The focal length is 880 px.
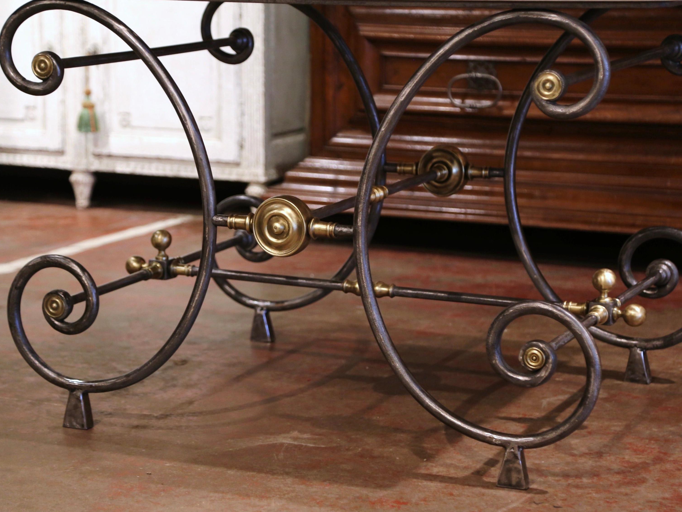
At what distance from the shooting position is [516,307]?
1.07 meters

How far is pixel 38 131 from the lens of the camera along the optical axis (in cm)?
312

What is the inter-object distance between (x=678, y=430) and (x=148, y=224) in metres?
2.00

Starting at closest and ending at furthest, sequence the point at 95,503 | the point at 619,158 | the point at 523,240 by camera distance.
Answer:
1. the point at 95,503
2. the point at 523,240
3. the point at 619,158

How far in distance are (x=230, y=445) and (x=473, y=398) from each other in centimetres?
42

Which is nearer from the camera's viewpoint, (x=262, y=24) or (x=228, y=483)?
(x=228, y=483)

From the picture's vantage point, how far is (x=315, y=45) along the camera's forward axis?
2760 mm

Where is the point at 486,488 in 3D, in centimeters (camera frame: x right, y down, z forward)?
(18, 29, 111)

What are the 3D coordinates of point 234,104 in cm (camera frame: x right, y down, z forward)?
(-35, -49, 287)

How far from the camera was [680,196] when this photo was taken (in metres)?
2.36

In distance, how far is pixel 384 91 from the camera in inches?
104

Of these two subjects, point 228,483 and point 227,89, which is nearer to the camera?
point 228,483

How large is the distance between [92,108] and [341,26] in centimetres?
96

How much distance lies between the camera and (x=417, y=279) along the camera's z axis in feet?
7.45

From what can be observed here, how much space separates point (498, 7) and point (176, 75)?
2061mm

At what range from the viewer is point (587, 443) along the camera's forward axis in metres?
1.25

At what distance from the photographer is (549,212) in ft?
8.08

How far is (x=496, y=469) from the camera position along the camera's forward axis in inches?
46.2

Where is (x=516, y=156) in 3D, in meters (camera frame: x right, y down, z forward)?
(0.42, -0.24, 2.13)

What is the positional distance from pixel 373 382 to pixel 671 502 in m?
0.55

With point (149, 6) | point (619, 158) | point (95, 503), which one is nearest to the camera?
point (95, 503)

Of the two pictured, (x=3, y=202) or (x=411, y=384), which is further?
(x=3, y=202)

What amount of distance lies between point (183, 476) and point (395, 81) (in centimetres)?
175
